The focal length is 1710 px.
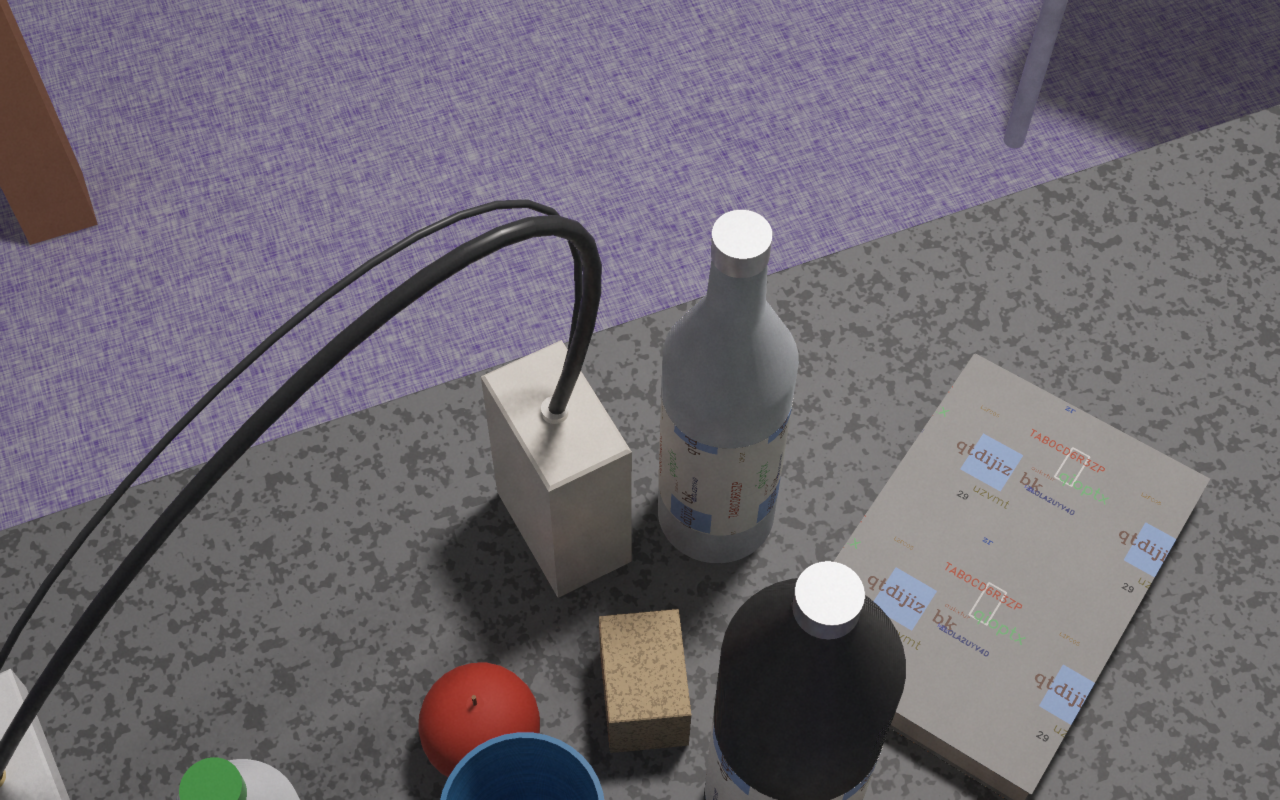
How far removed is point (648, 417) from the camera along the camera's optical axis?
45.20 inches

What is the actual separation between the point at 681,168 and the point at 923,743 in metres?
1.36

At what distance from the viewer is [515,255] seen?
2205 mm

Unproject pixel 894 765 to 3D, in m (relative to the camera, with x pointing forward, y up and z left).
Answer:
(1.025, -0.219, -0.152)

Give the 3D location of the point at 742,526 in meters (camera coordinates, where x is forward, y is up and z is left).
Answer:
(1.054, -0.078, -0.063)

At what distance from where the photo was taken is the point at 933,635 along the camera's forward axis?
1.04 metres

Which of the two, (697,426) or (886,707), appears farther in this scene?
(697,426)

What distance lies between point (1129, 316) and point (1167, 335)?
2.9 centimetres

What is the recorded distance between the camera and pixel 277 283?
2181 mm

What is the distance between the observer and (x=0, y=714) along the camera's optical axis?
1002mm

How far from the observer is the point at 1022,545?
106.9 cm

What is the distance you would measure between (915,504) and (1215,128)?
41.9cm

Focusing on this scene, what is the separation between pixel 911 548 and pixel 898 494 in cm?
3.8

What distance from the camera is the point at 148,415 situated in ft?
6.83

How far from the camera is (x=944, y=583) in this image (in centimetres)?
105.6

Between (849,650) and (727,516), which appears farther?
(727,516)

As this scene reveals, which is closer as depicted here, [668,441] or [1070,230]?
[668,441]
